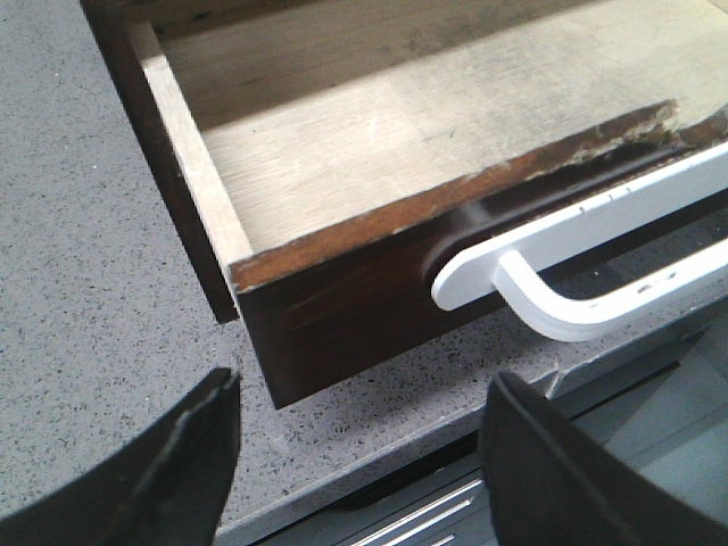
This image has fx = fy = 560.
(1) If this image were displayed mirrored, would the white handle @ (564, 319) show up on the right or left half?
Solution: left
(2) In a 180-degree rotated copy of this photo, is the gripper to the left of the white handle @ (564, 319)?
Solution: no
